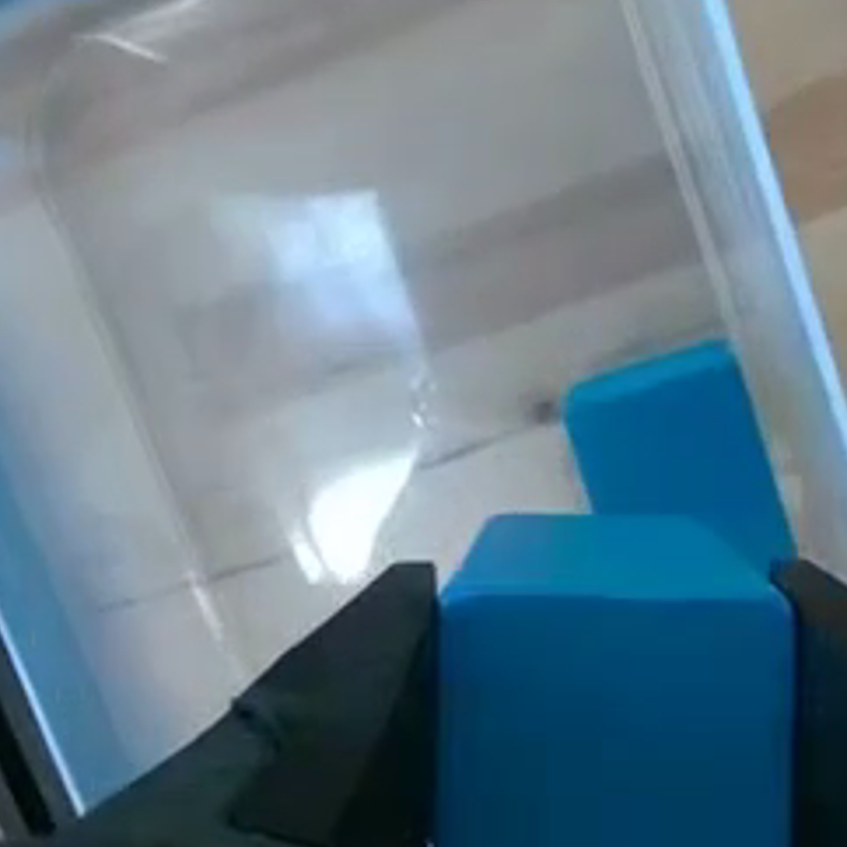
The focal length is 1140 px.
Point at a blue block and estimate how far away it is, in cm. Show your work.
Location: (617, 715)
Endpoints: (444, 727), (790, 734)
Size in pixels = √((790 - 444)² + (734 - 727)²) = 346 px
True size ≈ 2.7 cm
Depth = focal length · true size / size in pixels = 1140 · 2.7 / 346 = 8.9 cm
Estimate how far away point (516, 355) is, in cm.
21.8
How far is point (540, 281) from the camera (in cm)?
21.4
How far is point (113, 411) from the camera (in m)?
0.234
